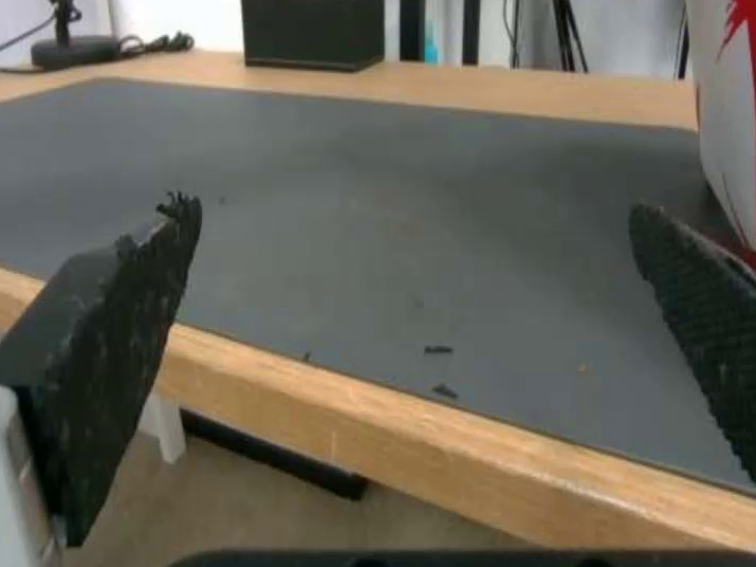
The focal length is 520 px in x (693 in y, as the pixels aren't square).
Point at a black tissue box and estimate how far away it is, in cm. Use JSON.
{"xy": [308, 25], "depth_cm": 78.2}
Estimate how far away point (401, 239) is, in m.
0.34
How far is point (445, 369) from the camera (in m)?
0.24
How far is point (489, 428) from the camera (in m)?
0.21
